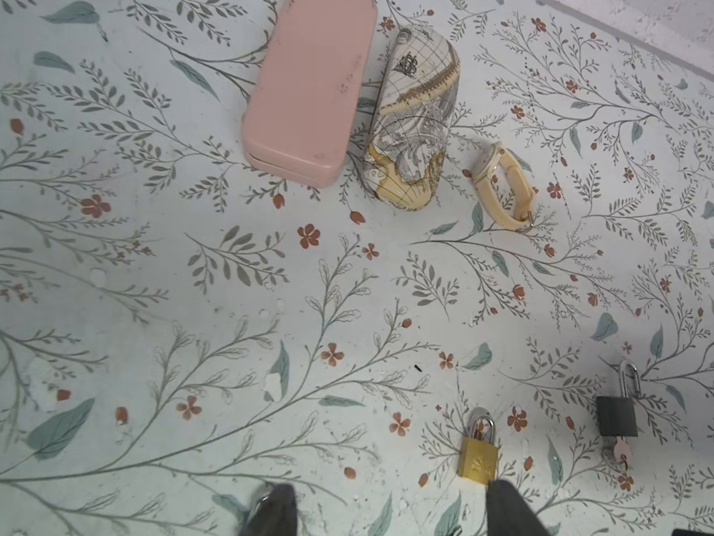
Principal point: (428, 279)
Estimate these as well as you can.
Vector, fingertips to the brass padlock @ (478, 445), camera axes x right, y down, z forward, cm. (5.6, 5.4, 17.2)
